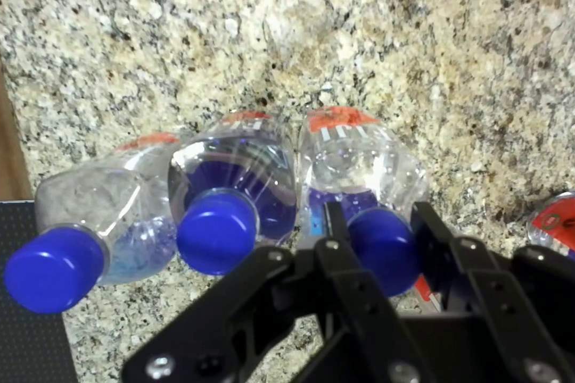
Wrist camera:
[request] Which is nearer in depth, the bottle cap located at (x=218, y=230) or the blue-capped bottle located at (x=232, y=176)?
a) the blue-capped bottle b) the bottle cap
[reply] b
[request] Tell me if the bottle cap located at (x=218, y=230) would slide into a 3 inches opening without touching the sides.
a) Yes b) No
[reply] a
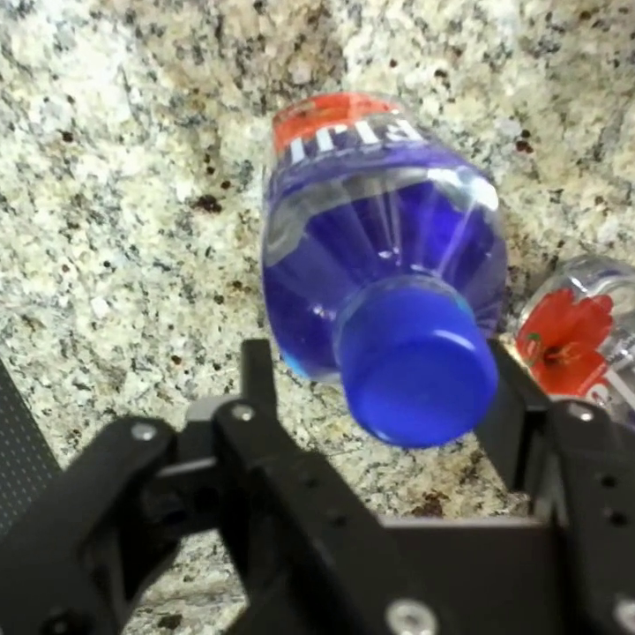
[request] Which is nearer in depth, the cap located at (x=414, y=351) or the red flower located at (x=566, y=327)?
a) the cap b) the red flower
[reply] a
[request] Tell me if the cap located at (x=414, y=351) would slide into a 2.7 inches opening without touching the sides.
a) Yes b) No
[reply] a
